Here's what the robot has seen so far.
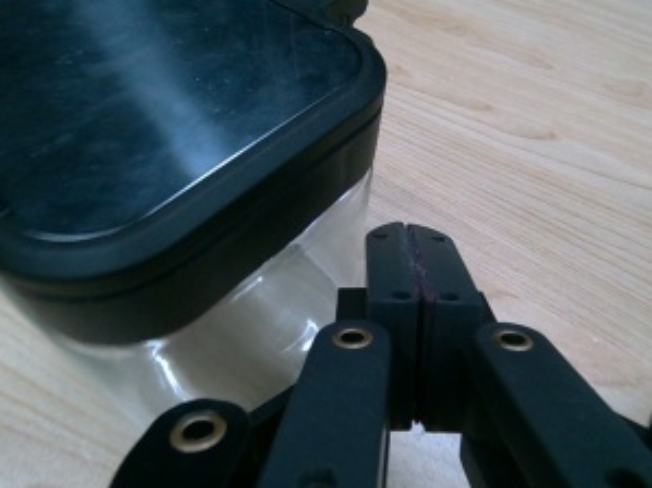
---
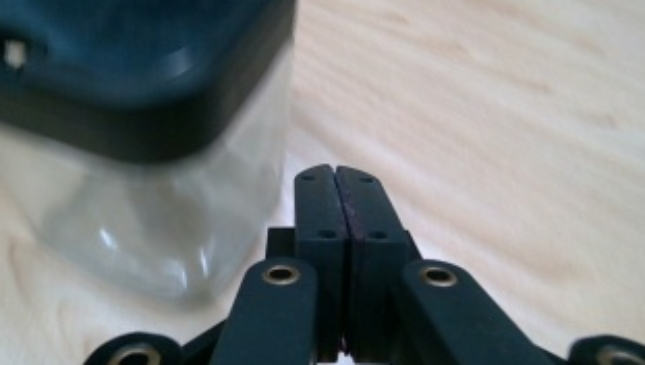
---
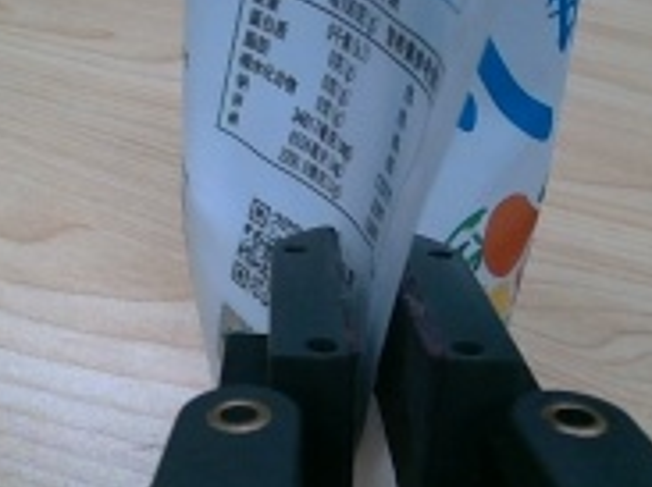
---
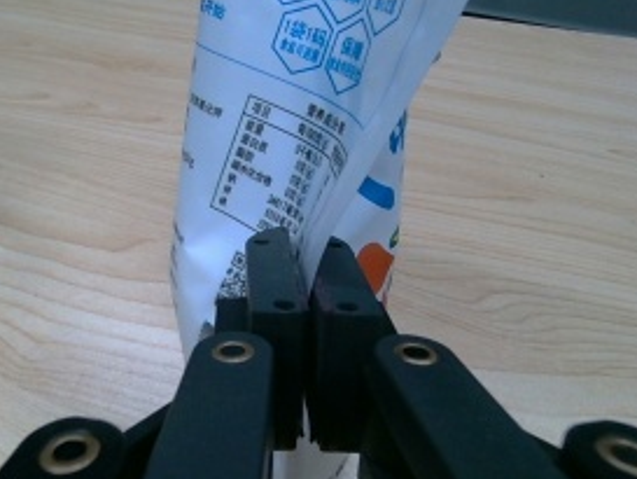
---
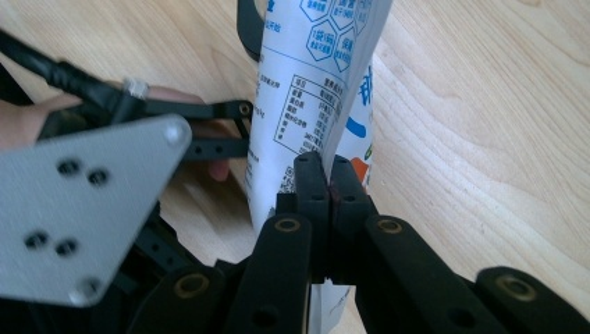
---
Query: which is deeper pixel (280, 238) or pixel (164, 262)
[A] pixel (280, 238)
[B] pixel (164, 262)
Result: B
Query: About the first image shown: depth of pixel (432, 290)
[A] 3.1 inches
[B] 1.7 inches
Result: A
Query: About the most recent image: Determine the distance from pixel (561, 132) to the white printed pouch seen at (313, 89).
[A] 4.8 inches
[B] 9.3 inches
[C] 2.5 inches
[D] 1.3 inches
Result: B
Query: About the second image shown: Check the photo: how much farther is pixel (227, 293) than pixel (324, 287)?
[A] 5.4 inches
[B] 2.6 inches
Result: B
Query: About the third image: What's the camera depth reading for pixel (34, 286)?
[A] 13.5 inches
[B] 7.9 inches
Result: B
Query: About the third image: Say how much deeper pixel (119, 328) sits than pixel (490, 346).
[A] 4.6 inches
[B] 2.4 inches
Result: A
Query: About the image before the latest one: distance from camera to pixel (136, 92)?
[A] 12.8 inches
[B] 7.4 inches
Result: A
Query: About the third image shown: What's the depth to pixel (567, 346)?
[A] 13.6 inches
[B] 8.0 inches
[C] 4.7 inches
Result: B
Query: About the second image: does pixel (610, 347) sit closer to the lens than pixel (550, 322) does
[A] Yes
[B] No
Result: A
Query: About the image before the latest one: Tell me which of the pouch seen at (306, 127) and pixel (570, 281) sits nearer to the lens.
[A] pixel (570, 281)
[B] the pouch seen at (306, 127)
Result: B
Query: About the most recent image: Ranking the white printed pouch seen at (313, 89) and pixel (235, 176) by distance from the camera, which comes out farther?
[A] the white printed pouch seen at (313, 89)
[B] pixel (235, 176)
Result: B
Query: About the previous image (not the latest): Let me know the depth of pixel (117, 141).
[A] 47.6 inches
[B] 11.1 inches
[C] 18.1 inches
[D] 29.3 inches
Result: B
